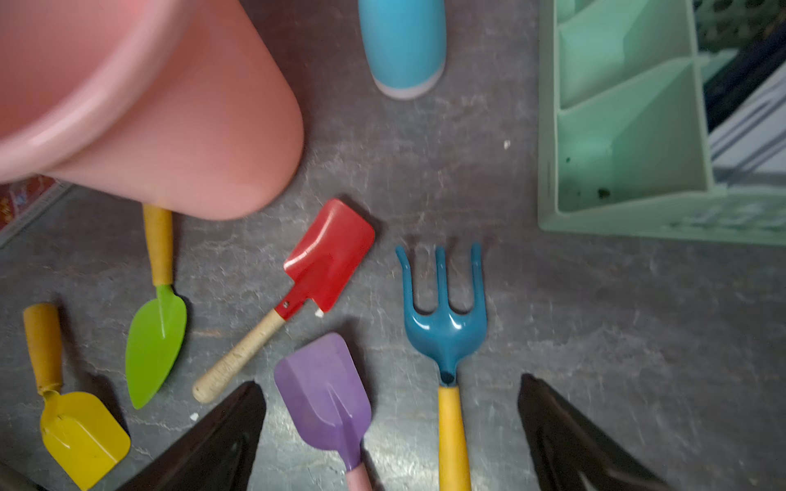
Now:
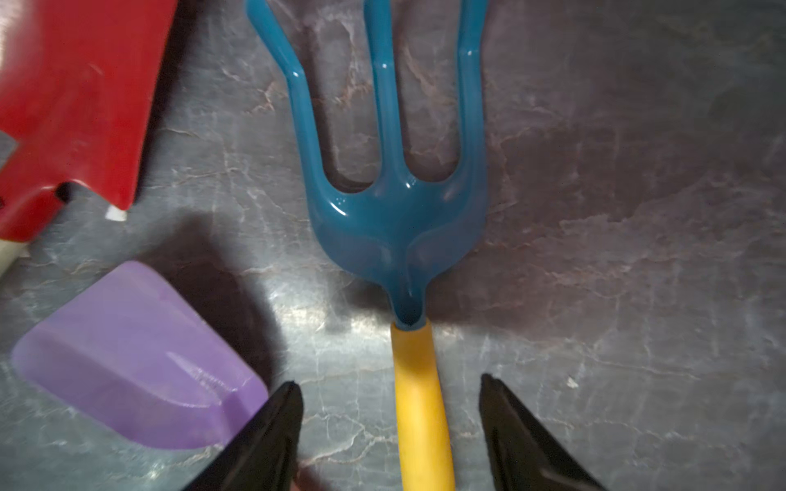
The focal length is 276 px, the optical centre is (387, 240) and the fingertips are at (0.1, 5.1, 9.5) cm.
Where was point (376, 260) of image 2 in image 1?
[433, 349]
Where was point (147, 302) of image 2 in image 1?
[330, 354]
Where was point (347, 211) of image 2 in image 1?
[421, 323]
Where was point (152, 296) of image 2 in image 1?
[333, 351]
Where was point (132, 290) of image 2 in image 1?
[327, 347]
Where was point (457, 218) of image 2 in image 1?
[472, 333]
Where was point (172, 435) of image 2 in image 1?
[314, 438]
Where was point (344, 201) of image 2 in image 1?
[419, 319]
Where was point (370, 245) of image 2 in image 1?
[430, 341]
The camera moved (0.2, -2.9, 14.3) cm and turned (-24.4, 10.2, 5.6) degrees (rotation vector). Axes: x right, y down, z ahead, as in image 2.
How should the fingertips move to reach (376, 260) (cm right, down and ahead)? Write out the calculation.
In image 1: (433, 349)
Lens distortion: small, but non-square pixels can throw off triangulation
Depth ≈ 10.9 cm
Right of the camera = (x − centre x) × depth ÷ focal length = (376 − 387) × 10.9 ÷ 276 = -0.4 cm
Down from the camera = (y − centre y) × depth ÷ focal length = (260 − 240) × 10.9 ÷ 276 = 0.8 cm
Offset = (right, down, depth) − fingertips = (-0.4, 0.8, 10.9) − (0.1, 5.1, 9.5) = (-0.5, -4.3, 1.4) cm
Is that point where the fingertips would close? no
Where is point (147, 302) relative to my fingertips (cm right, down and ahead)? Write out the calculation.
In image 1: (330, 354)
Lens distortion: small
Without the rotation = (330, 354) rotated by (24.4, -10.2, -5.6) degrees = (288, 240)
Parallax in x = 288 − 147 = 141 px
Pixels from centre = 288 − 387 = -99 px
Depth = (focal length × move right − pixels from centre × move ahead) ÷ parallax = (276 × 0.2 − (-99) × 14.3) ÷ 141 = (55.2 − (-1415.7)) ÷ 141 = 1470.9 ÷ 141 = 10.4 cm
Right of the camera ≈ -9.1 cm
Down from the camera ≈ 2.2 cm
Offset = (right, down, depth) − fingertips = (-9.1, 2.2, 10.4) − (0.1, 5.1, 9.5) = (-9.2, -2.9, 0.9) cm
Is that point where the fingertips would close? no
